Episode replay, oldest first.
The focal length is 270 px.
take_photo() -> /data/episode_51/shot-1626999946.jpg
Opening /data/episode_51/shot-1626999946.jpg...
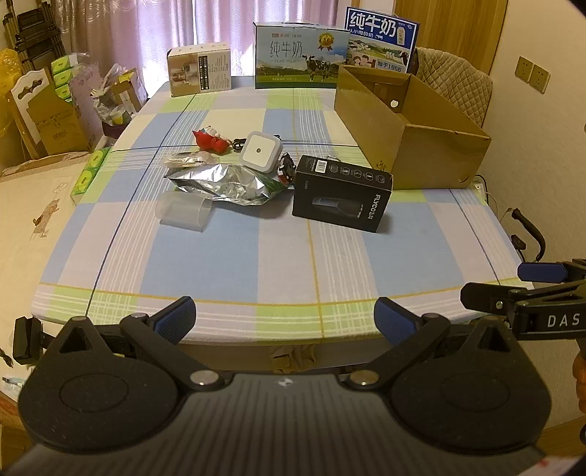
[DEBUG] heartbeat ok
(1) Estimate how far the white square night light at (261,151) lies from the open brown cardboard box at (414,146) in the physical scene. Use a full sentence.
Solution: The direct distance between the open brown cardboard box at (414,146) and the white square night light at (261,151) works out to 249 millimeters.
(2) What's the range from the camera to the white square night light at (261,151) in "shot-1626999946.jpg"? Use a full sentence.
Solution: Measured from the camera, the white square night light at (261,151) in "shot-1626999946.jpg" is 440 millimeters away.
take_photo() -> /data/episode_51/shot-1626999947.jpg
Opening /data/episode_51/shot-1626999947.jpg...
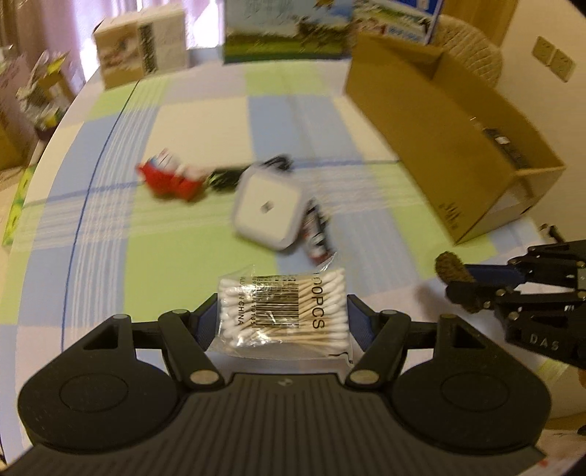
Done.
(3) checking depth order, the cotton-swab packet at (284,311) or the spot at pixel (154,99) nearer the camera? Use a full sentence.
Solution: From the camera's viewpoint, the closer of the cotton-swab packet at (284,311) and the spot at pixel (154,99) is the cotton-swab packet at (284,311).
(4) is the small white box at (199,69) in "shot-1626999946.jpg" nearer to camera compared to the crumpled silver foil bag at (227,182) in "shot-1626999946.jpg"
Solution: No.
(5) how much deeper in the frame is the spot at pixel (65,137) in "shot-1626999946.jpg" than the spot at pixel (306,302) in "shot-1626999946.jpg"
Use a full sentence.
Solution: The spot at pixel (65,137) in "shot-1626999946.jpg" is farther from the camera than the spot at pixel (306,302) in "shot-1626999946.jpg" by 590 millimeters.
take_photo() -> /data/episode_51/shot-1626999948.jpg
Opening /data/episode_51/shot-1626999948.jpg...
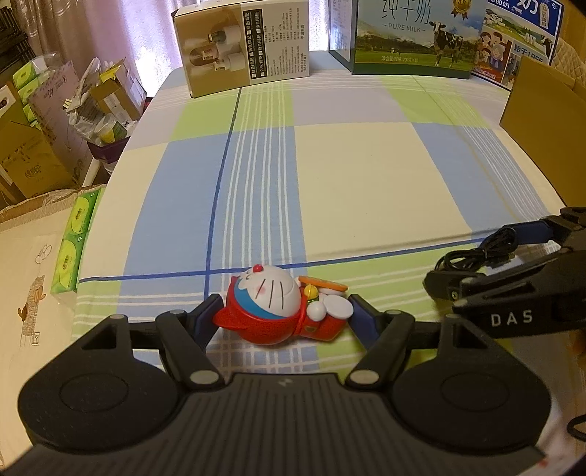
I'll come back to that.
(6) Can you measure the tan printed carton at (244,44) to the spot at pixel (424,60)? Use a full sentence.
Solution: Going straight from the tan printed carton at (244,44) to the spot at pixel (424,60) covers 300 millimeters.
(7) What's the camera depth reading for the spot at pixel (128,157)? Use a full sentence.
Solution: The depth of the spot at pixel (128,157) is 276 millimeters.
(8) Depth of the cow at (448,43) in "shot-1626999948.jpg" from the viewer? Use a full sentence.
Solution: Seen from the camera, the cow at (448,43) in "shot-1626999948.jpg" lies at a depth of 324 millimeters.
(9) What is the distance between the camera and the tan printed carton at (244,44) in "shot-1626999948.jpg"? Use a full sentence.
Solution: From the lens, the tan printed carton at (244,44) in "shot-1626999948.jpg" is about 297 millimeters away.
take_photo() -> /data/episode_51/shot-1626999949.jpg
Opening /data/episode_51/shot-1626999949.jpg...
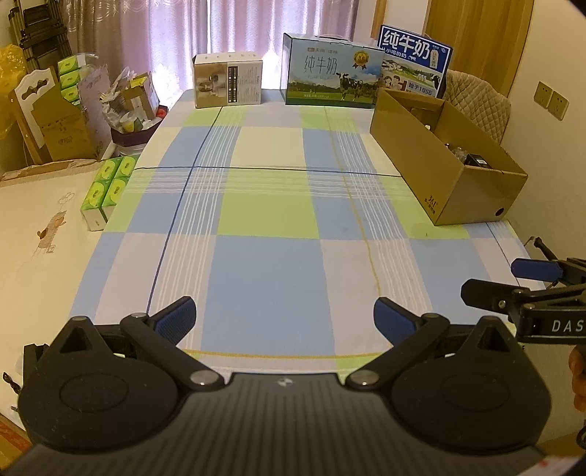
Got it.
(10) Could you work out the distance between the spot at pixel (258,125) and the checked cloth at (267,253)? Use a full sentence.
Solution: As the crow flies, the spot at pixel (258,125) to the checked cloth at (267,253) is 378 millimeters.
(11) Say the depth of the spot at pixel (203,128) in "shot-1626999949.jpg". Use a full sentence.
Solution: The estimated depth of the spot at pixel (203,128) in "shot-1626999949.jpg" from the camera is 587 millimeters.
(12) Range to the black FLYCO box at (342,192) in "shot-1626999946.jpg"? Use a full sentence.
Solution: The camera depth at the black FLYCO box at (342,192) in "shot-1626999946.jpg" is 343 millimeters.
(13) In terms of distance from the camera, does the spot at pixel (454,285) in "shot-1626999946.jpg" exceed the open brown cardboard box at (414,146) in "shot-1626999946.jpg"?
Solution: No.
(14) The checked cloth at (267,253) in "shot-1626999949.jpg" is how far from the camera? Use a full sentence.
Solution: The distance between the lens and the checked cloth at (267,253) in "shot-1626999949.jpg" is 365 millimeters.
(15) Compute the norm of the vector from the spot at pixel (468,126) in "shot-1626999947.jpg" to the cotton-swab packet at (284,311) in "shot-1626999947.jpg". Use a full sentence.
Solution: The 3D distance between the spot at pixel (468,126) in "shot-1626999947.jpg" and the cotton-swab packet at (284,311) in "shot-1626999947.jpg" comes to 255 millimeters.
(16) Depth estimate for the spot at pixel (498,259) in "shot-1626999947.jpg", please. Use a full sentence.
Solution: The spot at pixel (498,259) in "shot-1626999947.jpg" is at a depth of 281 millimeters.
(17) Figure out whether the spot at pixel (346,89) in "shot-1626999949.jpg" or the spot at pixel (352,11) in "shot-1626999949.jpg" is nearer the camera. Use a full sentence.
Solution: Between the spot at pixel (352,11) in "shot-1626999949.jpg" and the spot at pixel (346,89) in "shot-1626999949.jpg", the one closer to the camera is the spot at pixel (346,89) in "shot-1626999949.jpg".
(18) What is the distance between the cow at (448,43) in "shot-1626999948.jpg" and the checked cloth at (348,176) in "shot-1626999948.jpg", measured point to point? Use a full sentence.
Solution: The distance of the cow at (448,43) in "shot-1626999948.jpg" from the checked cloth at (348,176) in "shot-1626999948.jpg" is about 369 millimeters.
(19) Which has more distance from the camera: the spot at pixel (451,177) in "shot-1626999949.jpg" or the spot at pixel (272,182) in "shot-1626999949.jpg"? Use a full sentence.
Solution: Of the spot at pixel (272,182) in "shot-1626999949.jpg" and the spot at pixel (451,177) in "shot-1626999949.jpg", the more distant from the viewpoint is the spot at pixel (272,182) in "shot-1626999949.jpg".
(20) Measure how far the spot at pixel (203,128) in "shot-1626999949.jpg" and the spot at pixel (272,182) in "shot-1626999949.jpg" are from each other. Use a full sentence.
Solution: The estimated distance from the spot at pixel (272,182) in "shot-1626999949.jpg" to the spot at pixel (203,128) in "shot-1626999949.jpg" is 258 millimeters.
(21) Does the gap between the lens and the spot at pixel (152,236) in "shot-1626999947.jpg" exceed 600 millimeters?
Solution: No.
